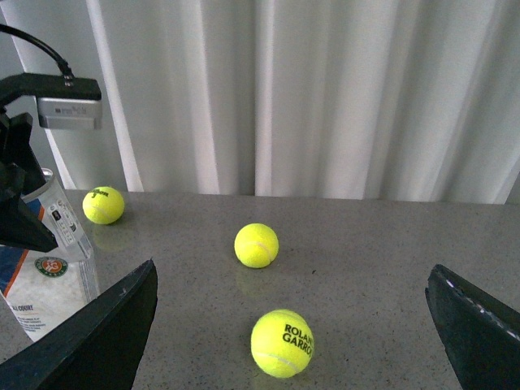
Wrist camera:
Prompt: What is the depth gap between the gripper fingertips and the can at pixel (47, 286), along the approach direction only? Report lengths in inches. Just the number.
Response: 5.0

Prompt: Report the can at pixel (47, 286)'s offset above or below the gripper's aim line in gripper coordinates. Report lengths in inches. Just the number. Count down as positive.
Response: 5.4

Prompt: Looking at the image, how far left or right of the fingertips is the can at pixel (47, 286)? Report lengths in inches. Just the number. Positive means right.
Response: -7.7

